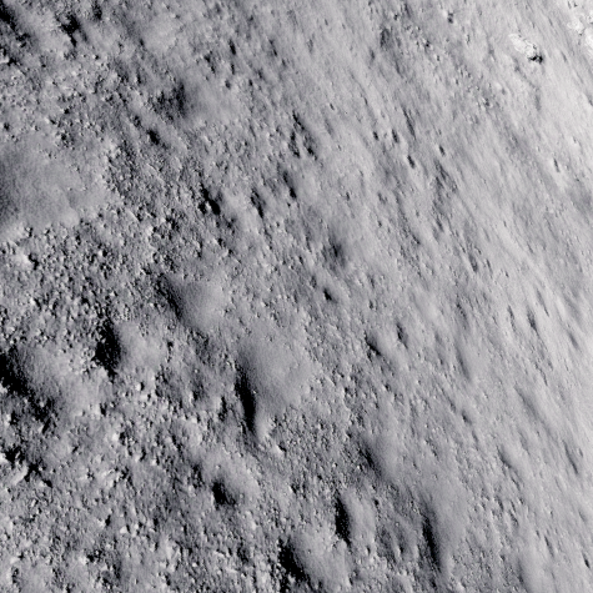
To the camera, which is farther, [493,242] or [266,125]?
[493,242]

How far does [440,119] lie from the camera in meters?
15.0

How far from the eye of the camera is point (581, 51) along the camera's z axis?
86.8 ft

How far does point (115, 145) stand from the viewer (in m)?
6.61

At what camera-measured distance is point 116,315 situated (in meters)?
5.35

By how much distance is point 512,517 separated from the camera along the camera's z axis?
7.84m

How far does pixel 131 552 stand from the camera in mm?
4203

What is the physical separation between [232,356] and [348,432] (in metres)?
2.38

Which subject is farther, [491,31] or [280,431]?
[491,31]

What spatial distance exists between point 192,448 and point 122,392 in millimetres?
1125

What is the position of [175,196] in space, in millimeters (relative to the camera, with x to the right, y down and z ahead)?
(-1995, -1625, 6817)

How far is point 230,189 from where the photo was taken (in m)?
7.63

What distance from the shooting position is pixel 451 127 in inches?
597

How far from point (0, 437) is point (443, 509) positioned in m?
6.84

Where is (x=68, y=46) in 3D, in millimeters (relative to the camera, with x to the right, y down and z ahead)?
(-3747, -4076, 6991)

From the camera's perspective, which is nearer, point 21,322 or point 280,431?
point 21,322

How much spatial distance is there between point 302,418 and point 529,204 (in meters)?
13.8

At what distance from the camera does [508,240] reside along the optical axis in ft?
44.1

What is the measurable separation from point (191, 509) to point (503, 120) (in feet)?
63.5

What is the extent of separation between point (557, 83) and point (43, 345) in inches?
1098

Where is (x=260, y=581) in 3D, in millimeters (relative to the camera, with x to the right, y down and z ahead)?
(-445, 3540, 4760)

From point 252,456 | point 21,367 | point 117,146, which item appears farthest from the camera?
point 117,146

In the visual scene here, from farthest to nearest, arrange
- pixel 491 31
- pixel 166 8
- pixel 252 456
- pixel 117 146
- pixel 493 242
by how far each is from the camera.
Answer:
pixel 491 31
pixel 493 242
pixel 166 8
pixel 117 146
pixel 252 456
